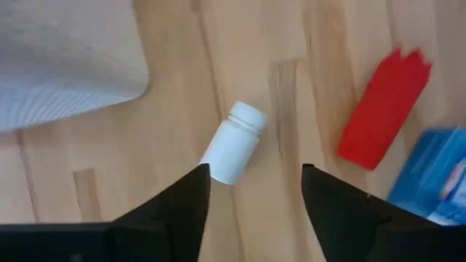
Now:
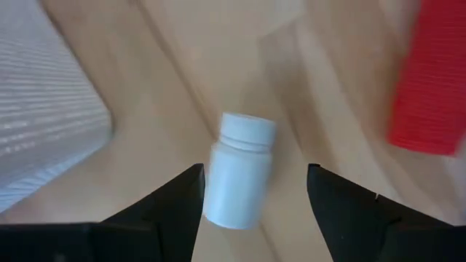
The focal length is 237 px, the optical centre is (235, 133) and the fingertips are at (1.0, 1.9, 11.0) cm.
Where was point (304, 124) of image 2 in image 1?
[286, 129]
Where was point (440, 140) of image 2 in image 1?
[368, 160]
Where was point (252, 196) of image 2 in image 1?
[240, 162]
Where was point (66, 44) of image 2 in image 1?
[136, 18]
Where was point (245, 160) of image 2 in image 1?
[243, 135]
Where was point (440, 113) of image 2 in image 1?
[371, 142]
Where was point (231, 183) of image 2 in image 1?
[230, 148]
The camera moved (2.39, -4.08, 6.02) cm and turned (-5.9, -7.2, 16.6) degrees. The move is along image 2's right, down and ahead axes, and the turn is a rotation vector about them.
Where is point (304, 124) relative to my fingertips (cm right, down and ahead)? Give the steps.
In image 1: (286, 129)
Lens distortion: small
Corrected for the turn = (286, 129) rotated by (5.9, 7.2, -16.6) degrees = (311, 85)
Shift in y = 85 − 124 = -39 px
Pixels from centre = 85 − 133 = -48 px
Depth = (focal length × move down − pixels from centre × move ahead) / shift = (237 × (-4.08) − (-48) × 6.02) / (-39) = (-966.96 − (-288.96)) / (-39) = -678 / (-39) = 17.4 cm
Right of the camera = (x − centre x) × depth / focal length = (304 − 235) × 17.4 / 237 = 5.1 cm
Down from the camera = (y − centre y) × depth / focal length = (124 − 133) × 17.4 / 237 = -0.7 cm
Offset = (right, down, depth) − fingertips = (5.1, -0.7, 17.4) − (1.0, 1.9, 11.0) = (4.1, -2.6, 6.4) cm
Is that point where the fingertips would close? no
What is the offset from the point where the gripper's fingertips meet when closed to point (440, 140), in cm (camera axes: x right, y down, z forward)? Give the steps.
In image 1: (368, 160)
Lens distortion: small
Corrected for the turn = (368, 160) rotated by (5.9, 7.2, -16.6) degrees = (409, 90)
Shift in y = 90 − 140 = -50 px
Pixels from centre = 90 − 133 = -43 px
Depth = (focal length × move down − pixels from centre × move ahead) / shift = (237 × (-4.08) − (-43) × 6.02) / (-50) = (-966.96 − (-258.86)) / (-50) = -708.1 / (-50) = 14.2 cm
Right of the camera ≈ 12.5 cm
Down from the camera ≈ 0.4 cm
Offset = (right, down, depth) − fingertips = (12.5, 0.4, 14.2) − (1.0, 1.9, 11.0) = (11.5, -1.5, 3.2) cm
Is that point where the fingertips would close? no
